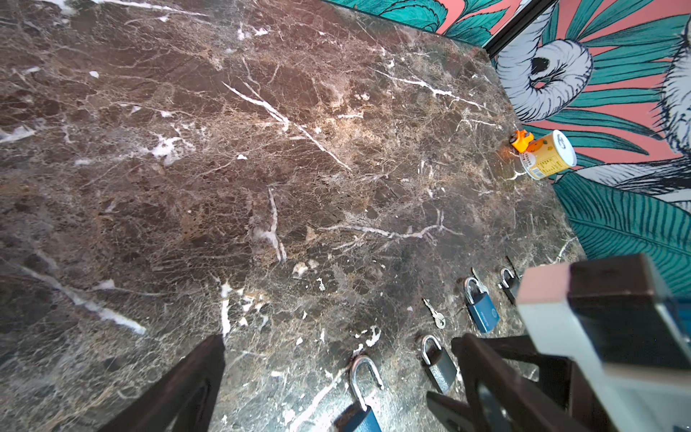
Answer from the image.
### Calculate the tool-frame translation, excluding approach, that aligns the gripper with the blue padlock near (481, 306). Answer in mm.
186 mm right, 157 mm down.

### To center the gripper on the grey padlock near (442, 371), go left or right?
Right.

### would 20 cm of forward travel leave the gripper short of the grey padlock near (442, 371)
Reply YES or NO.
NO.

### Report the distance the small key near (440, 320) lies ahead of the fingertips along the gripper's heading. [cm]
Around 14.2 cm.

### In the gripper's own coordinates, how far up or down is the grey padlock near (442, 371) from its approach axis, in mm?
175 mm down.

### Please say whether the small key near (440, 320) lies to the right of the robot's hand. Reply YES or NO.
YES.

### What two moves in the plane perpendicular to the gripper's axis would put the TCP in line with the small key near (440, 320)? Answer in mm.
126 mm right, 156 mm down.

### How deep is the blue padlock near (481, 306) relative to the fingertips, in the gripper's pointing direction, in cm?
Around 16.1 cm.

